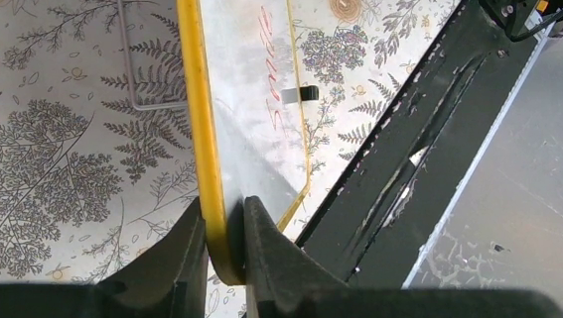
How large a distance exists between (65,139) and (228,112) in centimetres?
23.0

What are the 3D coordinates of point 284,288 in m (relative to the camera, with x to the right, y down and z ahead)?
(0.000, 0.022, 0.074)

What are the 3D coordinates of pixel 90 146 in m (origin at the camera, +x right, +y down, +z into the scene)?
(-0.150, -0.010, 0.321)

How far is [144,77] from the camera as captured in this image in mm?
344

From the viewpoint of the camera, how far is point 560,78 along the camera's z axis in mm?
602

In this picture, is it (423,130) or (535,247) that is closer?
(423,130)

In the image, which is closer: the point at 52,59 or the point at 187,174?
the point at 52,59

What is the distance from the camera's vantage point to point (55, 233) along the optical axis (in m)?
0.30

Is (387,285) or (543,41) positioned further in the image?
(543,41)

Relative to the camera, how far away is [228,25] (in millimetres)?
152

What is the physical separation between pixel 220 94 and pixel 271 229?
0.05 meters

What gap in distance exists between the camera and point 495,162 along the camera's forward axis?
53.3cm

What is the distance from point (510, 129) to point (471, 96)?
2.92 inches

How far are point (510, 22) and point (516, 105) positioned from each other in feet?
0.34

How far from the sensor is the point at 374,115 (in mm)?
455

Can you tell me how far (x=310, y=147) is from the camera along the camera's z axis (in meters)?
0.41

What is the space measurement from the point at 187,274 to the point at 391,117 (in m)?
0.41

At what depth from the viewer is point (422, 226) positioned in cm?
47.3

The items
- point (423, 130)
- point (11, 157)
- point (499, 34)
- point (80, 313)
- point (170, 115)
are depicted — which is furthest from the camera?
point (499, 34)

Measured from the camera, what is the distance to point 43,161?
11.95 inches

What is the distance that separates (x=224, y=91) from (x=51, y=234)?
24.3cm

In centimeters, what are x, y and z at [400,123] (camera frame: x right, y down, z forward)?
(12.5, -3.8, 47.1)

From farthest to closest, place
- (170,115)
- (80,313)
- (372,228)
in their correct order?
(372,228) → (170,115) → (80,313)
